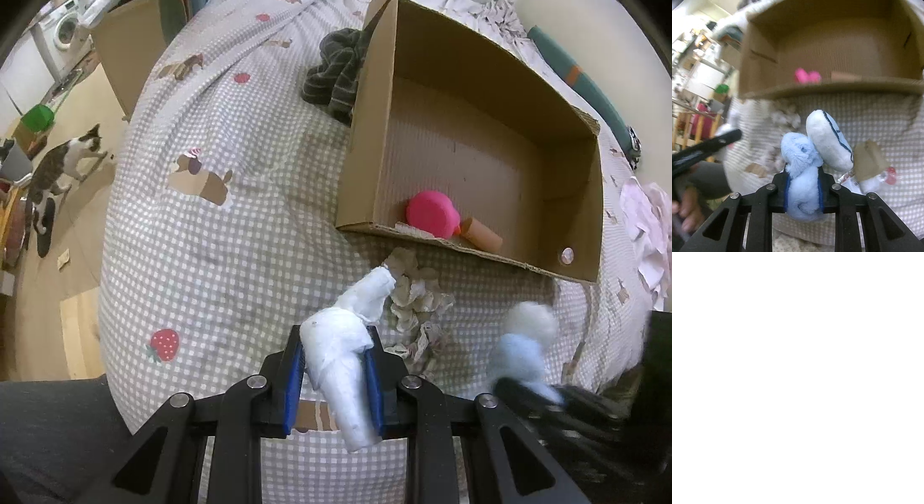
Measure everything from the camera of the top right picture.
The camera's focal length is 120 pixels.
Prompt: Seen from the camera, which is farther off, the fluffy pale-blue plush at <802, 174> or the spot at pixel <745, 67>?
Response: the spot at pixel <745, 67>

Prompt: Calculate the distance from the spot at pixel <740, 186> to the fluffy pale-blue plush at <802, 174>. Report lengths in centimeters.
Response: 18.8 centimeters

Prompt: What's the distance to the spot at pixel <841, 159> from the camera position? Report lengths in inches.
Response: 3.7 inches

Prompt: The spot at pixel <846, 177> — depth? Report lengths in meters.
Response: 0.132 meters

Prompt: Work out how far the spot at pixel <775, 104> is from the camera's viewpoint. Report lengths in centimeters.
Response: 22.0 centimeters

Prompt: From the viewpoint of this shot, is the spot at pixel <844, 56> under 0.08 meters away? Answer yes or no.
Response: no

